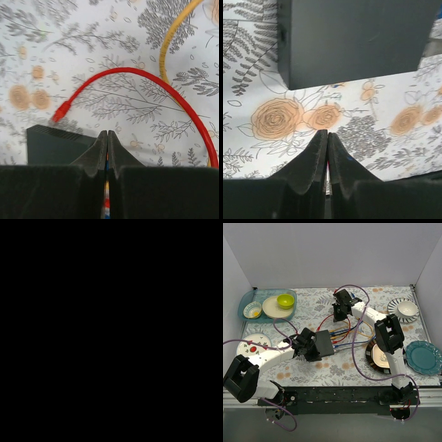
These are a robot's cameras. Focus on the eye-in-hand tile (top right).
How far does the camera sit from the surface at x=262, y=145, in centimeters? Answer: 19.6
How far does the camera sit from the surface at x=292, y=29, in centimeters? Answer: 12.1
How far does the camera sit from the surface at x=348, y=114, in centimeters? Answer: 22.0
